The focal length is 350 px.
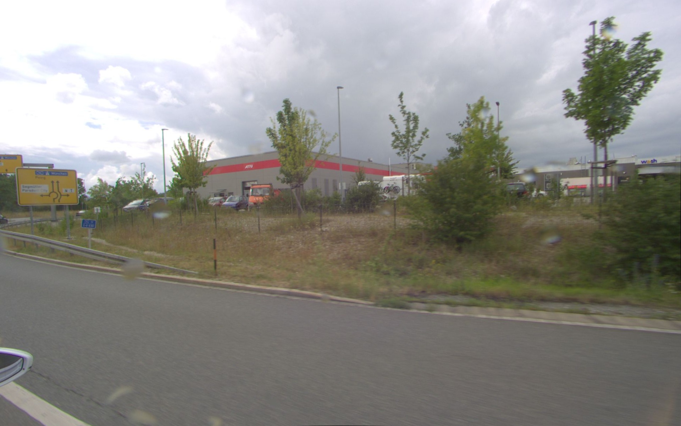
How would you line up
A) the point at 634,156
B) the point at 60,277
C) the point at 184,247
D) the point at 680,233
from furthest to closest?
the point at 634,156 > the point at 184,247 > the point at 60,277 > the point at 680,233

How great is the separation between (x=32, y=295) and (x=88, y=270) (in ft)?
11.8

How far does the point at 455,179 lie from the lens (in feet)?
36.1

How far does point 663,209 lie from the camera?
6797 mm

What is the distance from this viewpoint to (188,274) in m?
8.91

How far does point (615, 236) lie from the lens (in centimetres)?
798

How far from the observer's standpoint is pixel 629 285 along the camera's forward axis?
6.39 m

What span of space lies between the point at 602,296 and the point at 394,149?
38.1 feet

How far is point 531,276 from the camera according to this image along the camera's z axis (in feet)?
23.1

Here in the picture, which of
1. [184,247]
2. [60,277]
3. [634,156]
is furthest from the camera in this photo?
[634,156]

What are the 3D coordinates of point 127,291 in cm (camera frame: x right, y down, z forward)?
(-453, 147, 738)

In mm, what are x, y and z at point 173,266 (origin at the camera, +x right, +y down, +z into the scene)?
(-4763, 1279, 9901)

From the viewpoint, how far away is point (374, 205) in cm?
1979

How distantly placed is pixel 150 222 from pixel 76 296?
49.4 feet

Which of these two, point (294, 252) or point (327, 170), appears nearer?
point (294, 252)

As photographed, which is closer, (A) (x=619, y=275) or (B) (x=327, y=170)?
(A) (x=619, y=275)

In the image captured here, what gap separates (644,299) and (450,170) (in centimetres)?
549

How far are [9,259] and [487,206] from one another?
55.2 ft

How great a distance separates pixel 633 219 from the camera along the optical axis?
286 inches

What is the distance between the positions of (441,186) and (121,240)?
16.5m

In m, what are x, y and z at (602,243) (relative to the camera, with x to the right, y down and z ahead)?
(6.82, 0.59, 9.09)

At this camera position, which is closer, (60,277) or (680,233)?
(680,233)

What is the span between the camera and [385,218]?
15.4 metres
